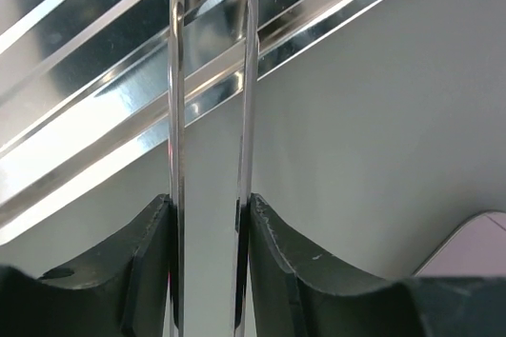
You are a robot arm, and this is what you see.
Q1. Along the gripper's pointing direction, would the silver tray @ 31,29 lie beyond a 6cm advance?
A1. yes

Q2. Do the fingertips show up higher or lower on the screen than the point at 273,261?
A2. higher

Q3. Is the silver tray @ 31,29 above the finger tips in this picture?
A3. yes

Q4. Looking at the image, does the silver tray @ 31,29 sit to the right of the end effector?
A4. no

